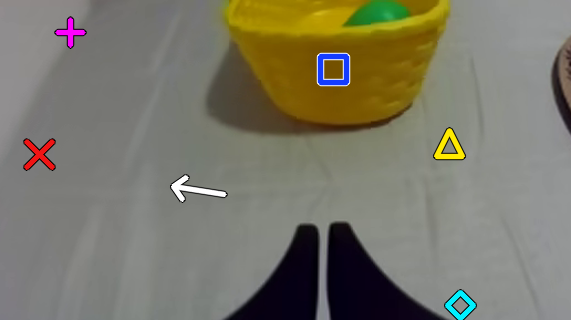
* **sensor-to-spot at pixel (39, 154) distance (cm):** 44.7
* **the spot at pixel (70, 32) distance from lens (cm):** 63.0
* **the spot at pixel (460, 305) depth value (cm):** 25.5
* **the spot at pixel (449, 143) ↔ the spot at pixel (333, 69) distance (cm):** 12.3
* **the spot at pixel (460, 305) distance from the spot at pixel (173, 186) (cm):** 25.7
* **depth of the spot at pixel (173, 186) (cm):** 37.4
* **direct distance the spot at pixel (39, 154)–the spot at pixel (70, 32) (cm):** 28.3
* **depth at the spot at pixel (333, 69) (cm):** 32.4
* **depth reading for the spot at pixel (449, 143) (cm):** 35.4
